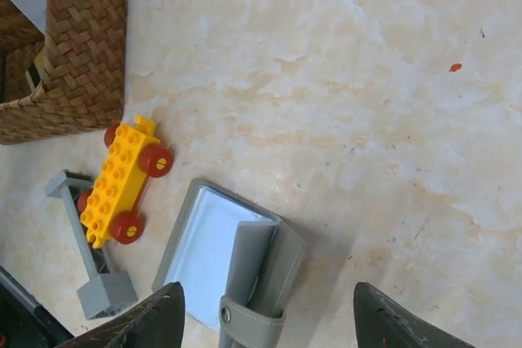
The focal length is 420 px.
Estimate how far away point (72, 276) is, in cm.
40.6
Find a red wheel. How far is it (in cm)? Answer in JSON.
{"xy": [156, 158], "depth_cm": 33.9}
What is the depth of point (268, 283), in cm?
27.3
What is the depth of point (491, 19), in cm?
25.1
